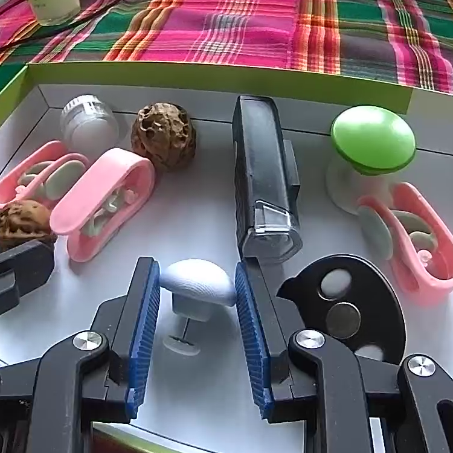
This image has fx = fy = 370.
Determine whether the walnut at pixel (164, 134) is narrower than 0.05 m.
Yes
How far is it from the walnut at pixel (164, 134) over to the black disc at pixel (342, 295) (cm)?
9.2 cm
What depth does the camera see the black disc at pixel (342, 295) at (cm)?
10.2 cm
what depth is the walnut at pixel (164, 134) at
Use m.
0.152 m
